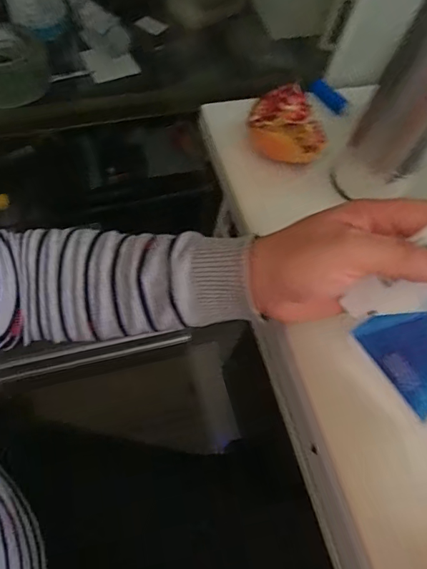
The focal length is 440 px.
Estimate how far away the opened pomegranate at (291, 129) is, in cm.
38.4
